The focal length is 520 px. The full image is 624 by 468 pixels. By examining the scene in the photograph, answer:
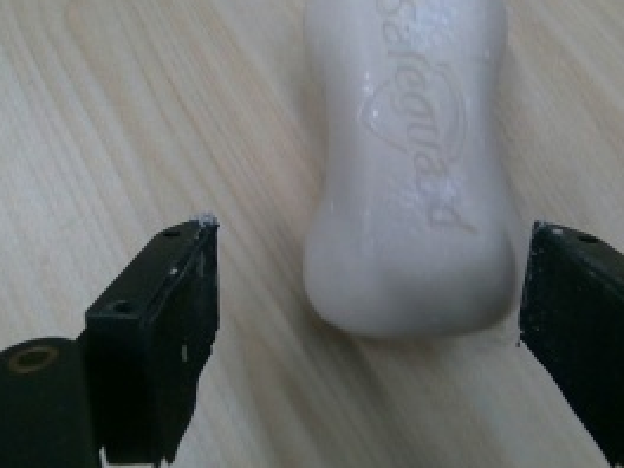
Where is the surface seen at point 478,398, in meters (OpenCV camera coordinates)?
(0.043, 0.043, 0.134)

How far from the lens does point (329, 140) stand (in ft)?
0.393

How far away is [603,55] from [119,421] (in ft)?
0.519

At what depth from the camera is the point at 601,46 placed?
0.149m

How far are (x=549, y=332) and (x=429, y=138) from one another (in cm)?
4.6

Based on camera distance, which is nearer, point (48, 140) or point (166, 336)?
point (166, 336)

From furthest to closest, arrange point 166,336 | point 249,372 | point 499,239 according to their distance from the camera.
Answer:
point 249,372 → point 499,239 → point 166,336

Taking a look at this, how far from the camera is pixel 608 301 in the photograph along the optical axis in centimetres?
7.2

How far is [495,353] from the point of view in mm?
136

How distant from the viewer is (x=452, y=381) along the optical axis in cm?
13.5

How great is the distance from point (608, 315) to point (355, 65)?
72 mm

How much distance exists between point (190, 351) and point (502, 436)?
92mm

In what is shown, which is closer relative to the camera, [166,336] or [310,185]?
[166,336]

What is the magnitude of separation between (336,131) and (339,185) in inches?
0.52

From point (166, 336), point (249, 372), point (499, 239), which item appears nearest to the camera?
point (166, 336)

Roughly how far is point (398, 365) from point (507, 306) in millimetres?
38

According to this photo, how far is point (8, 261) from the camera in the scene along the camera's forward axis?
13.8cm

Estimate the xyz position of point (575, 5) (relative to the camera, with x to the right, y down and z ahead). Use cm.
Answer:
(8.0, -6.9, 15.1)

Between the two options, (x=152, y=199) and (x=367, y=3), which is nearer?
(x=367, y=3)

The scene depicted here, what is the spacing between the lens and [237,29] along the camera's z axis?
0.148 metres

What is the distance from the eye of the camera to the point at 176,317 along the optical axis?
0.247ft

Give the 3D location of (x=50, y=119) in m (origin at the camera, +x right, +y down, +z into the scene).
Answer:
(-0.074, -0.032, 0.144)

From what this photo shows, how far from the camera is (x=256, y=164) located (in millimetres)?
143
